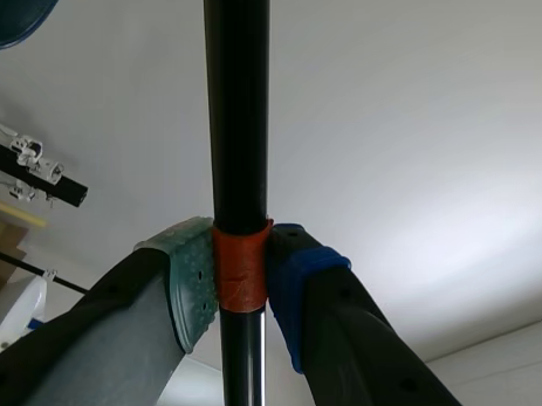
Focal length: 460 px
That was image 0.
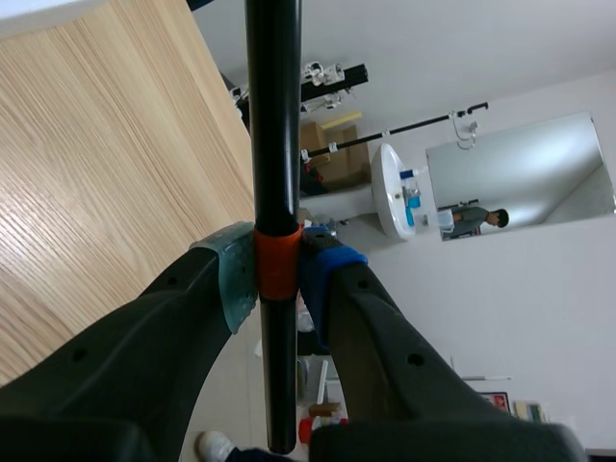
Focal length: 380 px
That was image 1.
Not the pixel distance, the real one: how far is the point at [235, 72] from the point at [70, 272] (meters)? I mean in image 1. I get 1.94 m.
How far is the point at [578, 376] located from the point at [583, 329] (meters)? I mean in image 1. I'd say 0.27 m.
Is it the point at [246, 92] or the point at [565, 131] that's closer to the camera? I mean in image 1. The point at [246, 92], it seems.
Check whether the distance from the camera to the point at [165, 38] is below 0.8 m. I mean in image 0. no
